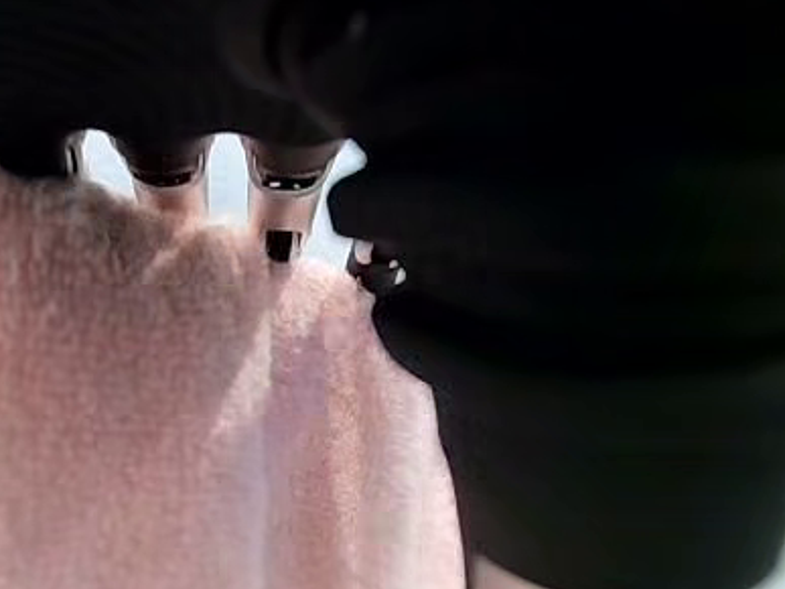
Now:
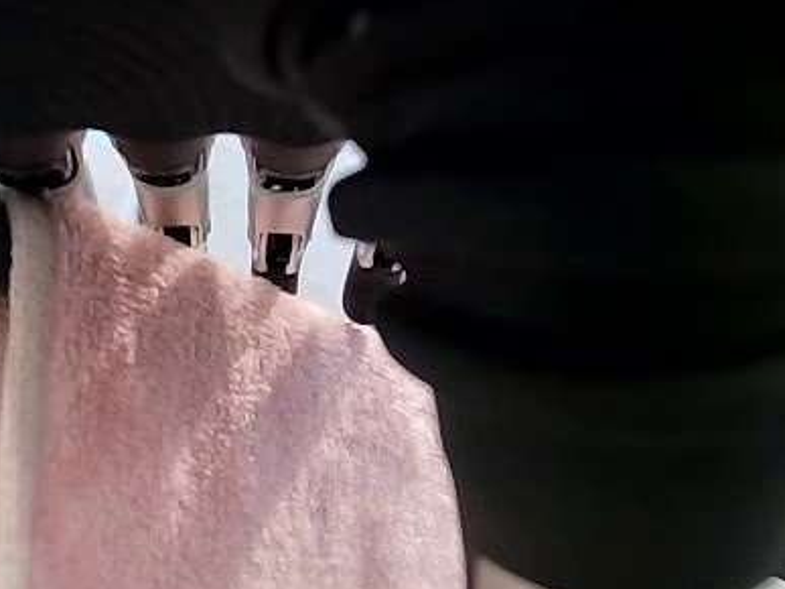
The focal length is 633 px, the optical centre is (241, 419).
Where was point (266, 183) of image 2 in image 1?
on the gripper
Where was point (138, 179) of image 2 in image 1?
on the gripper
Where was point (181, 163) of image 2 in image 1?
on the gripper
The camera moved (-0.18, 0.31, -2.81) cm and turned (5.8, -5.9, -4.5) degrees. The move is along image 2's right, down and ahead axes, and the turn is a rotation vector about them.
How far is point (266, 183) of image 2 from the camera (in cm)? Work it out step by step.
In image 1: it moves with the camera, so can't triangulate
Depth by eye ≈ 13.5 cm
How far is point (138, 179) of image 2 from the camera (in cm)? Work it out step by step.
In image 1: it moves with the camera, so can't triangulate
Depth by eye ≈ 14.2 cm
